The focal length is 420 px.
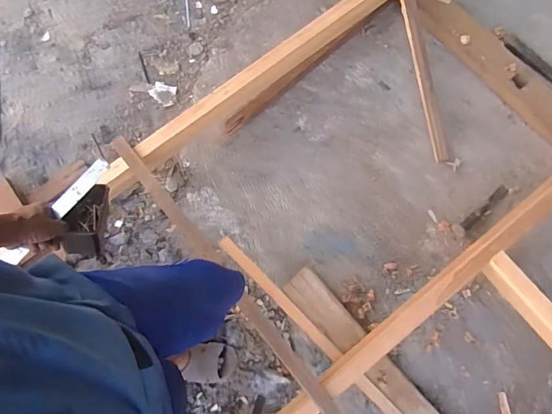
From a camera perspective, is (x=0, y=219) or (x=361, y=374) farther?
(x=361, y=374)

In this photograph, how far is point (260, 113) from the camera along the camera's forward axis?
1.490 meters

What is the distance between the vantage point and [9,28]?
1.454m

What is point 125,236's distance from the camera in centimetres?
138.8

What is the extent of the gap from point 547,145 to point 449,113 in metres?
0.332

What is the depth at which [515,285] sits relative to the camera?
4.126 feet

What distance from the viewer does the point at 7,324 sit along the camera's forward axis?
0.298m

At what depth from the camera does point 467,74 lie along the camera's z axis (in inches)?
61.16

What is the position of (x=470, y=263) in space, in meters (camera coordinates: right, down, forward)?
(0.562, 0.164, 1.255)

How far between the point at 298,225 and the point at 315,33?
0.633m

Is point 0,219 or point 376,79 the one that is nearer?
point 0,219

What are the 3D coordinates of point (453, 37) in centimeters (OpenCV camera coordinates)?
(63.6, -61.1, 155.5)

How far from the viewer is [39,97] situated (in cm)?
143.4

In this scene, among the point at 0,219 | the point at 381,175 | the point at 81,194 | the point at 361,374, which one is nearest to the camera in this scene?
the point at 0,219

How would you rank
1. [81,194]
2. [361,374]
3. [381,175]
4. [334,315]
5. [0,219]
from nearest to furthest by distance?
1. [0,219]
2. [81,194]
3. [361,374]
4. [334,315]
5. [381,175]

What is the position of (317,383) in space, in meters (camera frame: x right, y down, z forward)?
(0.116, 0.495, 1.195)

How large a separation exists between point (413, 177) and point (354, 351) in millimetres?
637

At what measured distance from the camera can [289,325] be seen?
4.416ft

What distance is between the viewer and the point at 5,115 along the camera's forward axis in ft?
4.601

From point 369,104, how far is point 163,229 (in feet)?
2.797

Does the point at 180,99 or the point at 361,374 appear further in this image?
the point at 180,99

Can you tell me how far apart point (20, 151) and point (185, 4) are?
2.645 ft

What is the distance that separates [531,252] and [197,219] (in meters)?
1.128
